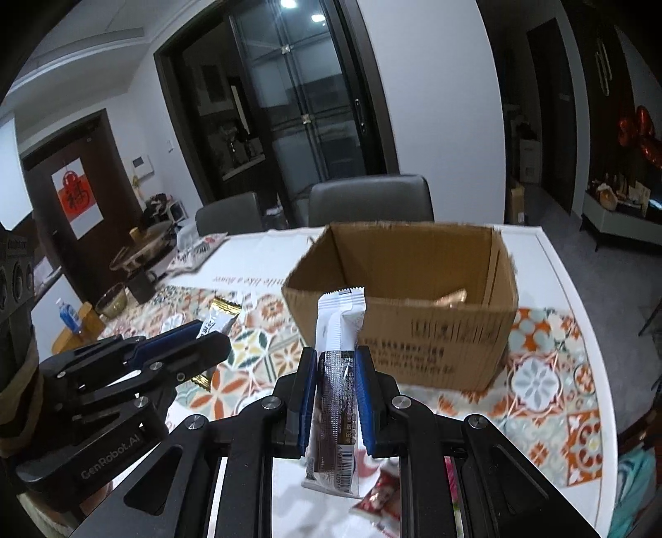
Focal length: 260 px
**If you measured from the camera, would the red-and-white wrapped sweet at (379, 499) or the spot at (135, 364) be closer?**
spot at (135, 364)

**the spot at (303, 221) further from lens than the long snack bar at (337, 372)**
Yes.

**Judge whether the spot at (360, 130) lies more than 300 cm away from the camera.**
No.

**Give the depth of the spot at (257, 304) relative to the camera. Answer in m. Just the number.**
0.519

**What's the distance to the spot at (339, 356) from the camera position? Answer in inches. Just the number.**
4.3

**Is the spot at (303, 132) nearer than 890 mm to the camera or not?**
No.

